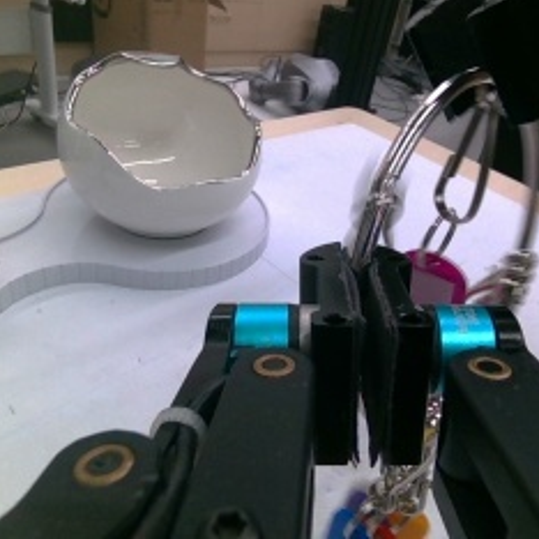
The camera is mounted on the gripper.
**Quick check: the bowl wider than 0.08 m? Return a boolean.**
true

